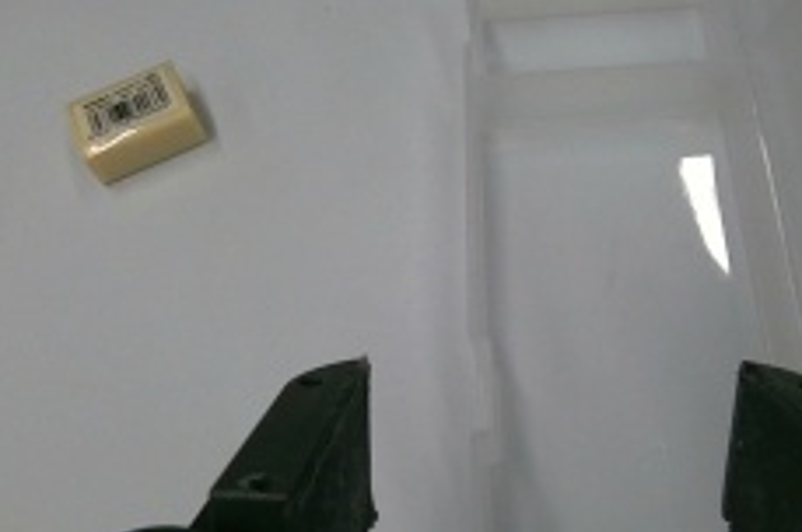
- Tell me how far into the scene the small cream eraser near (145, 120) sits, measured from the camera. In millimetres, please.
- It's 208 millimetres away.
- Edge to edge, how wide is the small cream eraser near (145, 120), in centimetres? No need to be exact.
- Looks like 3 centimetres.
